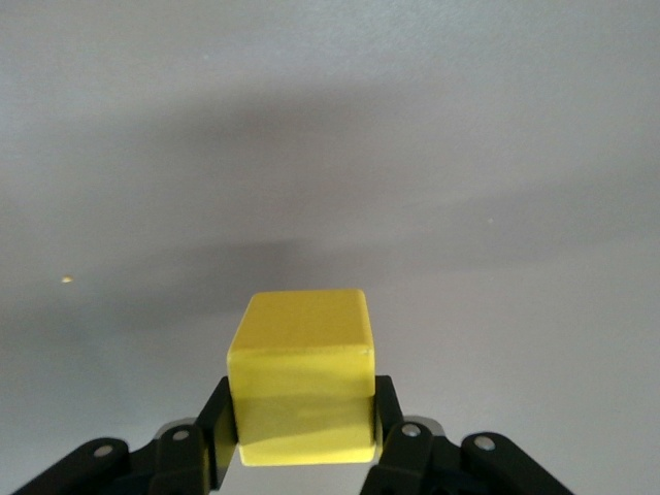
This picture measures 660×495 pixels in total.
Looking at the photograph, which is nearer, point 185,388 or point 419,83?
point 419,83

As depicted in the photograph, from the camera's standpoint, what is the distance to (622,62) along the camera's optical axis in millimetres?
231

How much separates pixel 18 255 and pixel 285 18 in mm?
252

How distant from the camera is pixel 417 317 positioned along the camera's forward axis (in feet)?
1.009

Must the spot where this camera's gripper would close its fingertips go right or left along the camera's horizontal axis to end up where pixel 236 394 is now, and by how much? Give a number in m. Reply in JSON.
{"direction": "left", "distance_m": 0.021}

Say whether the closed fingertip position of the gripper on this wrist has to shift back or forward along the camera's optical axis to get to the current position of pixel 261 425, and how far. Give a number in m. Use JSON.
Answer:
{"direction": "back", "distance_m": 0.031}

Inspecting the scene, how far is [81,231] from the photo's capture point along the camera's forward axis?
0.280 meters

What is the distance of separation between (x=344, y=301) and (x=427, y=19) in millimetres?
171

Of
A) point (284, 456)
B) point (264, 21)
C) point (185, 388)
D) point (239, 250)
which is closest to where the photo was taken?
point (284, 456)

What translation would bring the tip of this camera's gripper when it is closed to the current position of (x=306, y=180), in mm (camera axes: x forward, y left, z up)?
(100, 6, 105)

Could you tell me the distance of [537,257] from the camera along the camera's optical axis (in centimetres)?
28.5

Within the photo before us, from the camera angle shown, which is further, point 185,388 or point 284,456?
point 185,388

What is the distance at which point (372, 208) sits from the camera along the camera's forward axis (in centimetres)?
27.1

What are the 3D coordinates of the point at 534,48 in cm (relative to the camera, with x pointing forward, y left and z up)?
(22.9, -11.7, 11.6)

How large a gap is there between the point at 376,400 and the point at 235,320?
197 mm

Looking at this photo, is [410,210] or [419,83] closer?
[419,83]

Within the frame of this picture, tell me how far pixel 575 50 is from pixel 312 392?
240mm

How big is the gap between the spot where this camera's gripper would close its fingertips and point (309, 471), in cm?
27.3

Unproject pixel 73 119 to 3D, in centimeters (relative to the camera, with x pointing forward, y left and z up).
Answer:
(24.8, 16.2, 8.2)

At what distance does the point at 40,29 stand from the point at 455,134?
9.89 inches

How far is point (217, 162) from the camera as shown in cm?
25.9

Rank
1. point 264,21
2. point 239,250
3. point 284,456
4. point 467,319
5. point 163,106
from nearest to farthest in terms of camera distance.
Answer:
point 284,456 < point 264,21 < point 163,106 < point 239,250 < point 467,319

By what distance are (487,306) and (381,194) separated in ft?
0.404

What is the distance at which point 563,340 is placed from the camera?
1.037 ft

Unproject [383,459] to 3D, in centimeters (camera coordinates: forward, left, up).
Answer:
(9.9, -1.3, -5.3)

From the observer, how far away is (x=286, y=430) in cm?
13.3

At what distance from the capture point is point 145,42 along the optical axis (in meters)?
0.229
